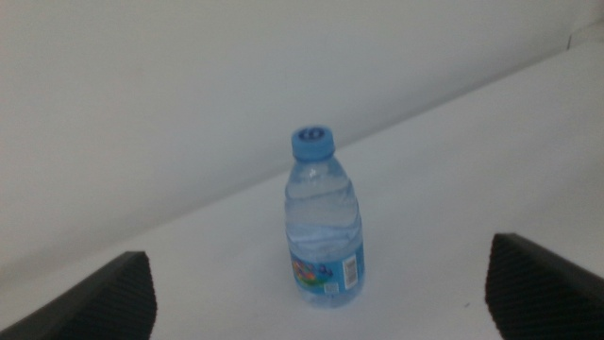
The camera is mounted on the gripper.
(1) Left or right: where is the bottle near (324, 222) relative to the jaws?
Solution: For the bottle near (324, 222), it's right.
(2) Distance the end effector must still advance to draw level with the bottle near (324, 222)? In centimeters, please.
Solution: Close to 19.4cm.
